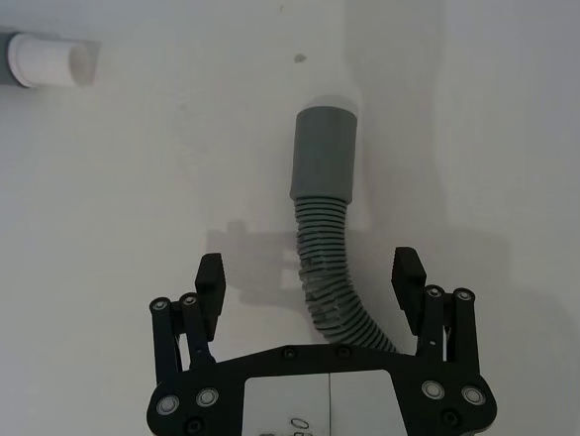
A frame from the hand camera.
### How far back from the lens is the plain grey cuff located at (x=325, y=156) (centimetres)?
The z-distance from the camera to the plain grey cuff located at (x=325, y=156) is 15.2 centimetres.

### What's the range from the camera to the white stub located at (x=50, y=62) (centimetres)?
The white stub located at (x=50, y=62) sits 17.5 centimetres from the camera.

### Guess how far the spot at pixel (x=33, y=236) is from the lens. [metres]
Relative to the camera, the spot at pixel (x=33, y=236) sits at a depth of 0.195 metres.

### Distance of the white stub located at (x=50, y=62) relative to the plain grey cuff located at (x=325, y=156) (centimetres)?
A straight line from the plain grey cuff located at (x=325, y=156) to the white stub located at (x=50, y=62) would be 13.1 centimetres long.

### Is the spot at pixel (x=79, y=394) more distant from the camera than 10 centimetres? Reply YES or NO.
YES

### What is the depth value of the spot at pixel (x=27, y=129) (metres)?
In this image, the depth of the spot at pixel (x=27, y=129) is roughly 0.197 metres.

